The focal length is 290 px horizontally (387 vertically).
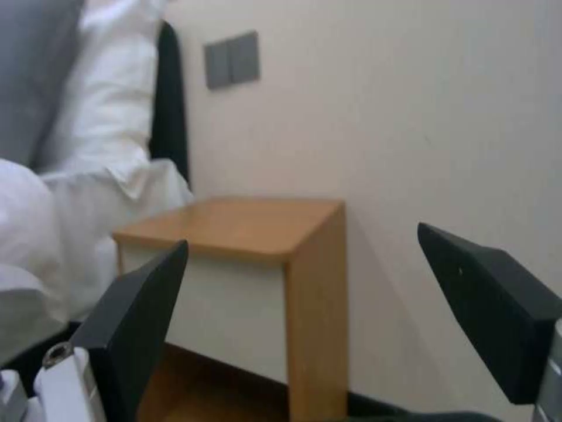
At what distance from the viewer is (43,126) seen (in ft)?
2.110

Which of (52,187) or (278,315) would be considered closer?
(278,315)

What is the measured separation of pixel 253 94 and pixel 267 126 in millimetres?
76

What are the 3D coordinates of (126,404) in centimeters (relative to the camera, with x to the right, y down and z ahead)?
(-4.4, 4.1, 7.9)

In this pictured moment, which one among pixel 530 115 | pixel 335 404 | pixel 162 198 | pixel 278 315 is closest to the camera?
pixel 278 315

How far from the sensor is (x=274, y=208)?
0.647 meters

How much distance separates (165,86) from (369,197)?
613 millimetres

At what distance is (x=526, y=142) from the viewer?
1.712 ft

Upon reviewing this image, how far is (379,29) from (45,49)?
730mm

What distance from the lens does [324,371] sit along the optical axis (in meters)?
0.556

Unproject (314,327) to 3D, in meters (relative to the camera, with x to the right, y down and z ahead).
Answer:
(0.056, 0.151, 0.496)

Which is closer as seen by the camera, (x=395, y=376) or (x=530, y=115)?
(x=530, y=115)

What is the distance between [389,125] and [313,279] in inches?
12.77

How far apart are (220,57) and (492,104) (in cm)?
64.6

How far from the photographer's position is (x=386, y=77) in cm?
61.4

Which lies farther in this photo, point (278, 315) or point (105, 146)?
point (105, 146)

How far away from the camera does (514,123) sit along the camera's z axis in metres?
0.526

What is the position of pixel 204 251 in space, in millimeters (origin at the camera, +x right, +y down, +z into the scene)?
(-123, 46, 448)

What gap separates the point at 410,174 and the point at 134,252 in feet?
1.911

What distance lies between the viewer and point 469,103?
55.4 cm

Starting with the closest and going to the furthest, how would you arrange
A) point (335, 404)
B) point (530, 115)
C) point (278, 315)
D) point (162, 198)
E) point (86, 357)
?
point (86, 357), point (278, 315), point (530, 115), point (335, 404), point (162, 198)

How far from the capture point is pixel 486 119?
0.545m

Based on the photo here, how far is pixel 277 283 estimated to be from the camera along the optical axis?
1.374ft
